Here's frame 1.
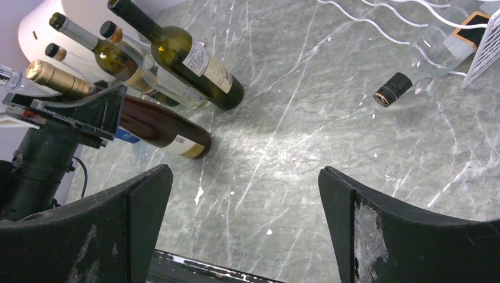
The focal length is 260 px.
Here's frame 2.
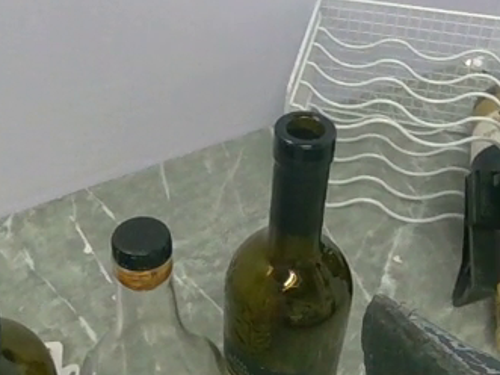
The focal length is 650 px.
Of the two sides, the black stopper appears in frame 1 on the left.
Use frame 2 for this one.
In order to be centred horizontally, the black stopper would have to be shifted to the right.
